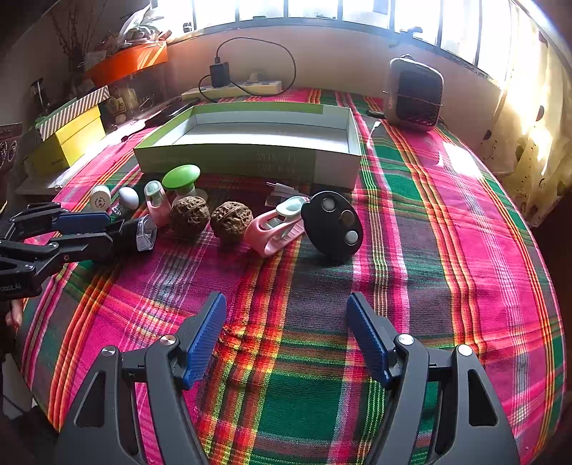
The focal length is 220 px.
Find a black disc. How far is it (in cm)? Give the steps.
Position in the image: (333, 223)
Edges: (311, 196), (353, 254)
Size in the image = √((353 − 311)² + (254 − 196)²) = 72 px
Real size ≈ 4.7 cm
Distance from the camera = focal length × real size ÷ size in the image = 220 × 4.7 ÷ 72 = 14.4 cm
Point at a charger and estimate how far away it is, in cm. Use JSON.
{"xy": [220, 75], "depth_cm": 41.8}
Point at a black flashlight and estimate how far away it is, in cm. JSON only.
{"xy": [137, 232], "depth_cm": 13.4}
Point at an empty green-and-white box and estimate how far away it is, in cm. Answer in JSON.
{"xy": [228, 161], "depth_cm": 19.0}
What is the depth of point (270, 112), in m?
0.277
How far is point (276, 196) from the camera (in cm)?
17.0
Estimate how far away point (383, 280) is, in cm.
13.0
